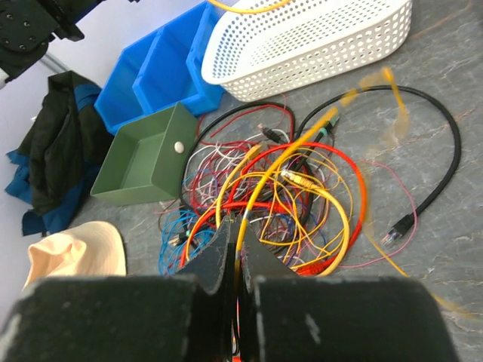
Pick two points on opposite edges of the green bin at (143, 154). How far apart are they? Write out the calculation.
Physical size ~ 21.3 cm
Opposite edges: (130, 204), (171, 106)
Apparent size = sqrt((171 - 130)**2 + (204 - 106)**2) = 106 px
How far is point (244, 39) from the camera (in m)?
0.631
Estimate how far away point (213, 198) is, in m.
0.476
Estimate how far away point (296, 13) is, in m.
0.587
